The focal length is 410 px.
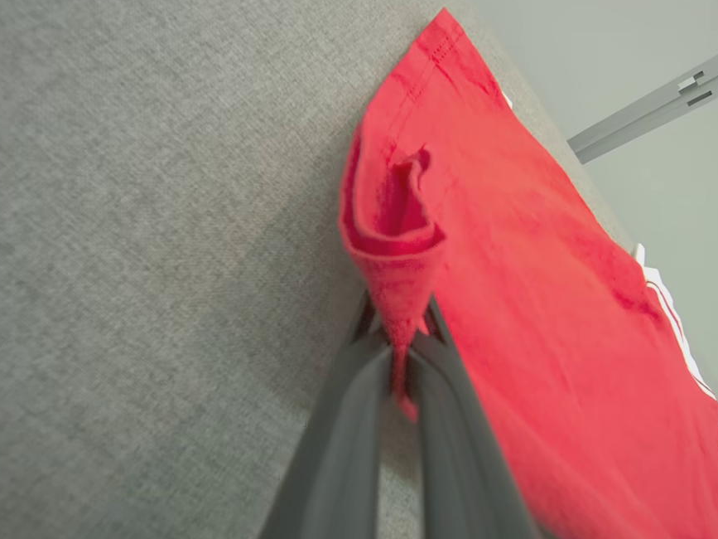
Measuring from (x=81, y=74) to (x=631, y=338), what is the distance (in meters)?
0.30

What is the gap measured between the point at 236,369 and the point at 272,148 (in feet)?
0.23

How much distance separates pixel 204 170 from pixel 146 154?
15mm

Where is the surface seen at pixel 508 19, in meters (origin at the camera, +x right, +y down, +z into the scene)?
(0.231, -0.386, 0.595)

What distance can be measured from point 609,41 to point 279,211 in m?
0.68

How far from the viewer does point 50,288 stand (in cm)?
9.1

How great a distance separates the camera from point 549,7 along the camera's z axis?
564mm

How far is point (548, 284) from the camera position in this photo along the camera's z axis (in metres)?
0.19

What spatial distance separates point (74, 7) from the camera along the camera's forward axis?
0.11m

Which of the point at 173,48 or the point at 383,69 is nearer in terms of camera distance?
the point at 173,48

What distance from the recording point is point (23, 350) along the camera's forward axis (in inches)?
3.42

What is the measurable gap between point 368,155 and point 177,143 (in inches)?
2.52

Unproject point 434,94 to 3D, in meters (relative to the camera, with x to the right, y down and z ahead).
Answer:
(0.037, -0.083, 0.189)

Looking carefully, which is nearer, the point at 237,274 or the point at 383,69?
the point at 237,274

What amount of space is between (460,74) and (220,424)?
19.6 centimetres

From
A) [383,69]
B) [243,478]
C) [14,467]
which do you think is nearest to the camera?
[14,467]

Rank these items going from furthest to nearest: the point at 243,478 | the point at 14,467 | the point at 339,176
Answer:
the point at 339,176 → the point at 243,478 → the point at 14,467

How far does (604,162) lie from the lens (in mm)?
694

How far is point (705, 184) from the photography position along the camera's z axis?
0.65 meters

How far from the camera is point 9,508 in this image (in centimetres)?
8.1

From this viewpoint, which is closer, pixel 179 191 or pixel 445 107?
pixel 179 191

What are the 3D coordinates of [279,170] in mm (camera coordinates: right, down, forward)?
(-24, -32, 130)

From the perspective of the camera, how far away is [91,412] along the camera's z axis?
0.09 meters
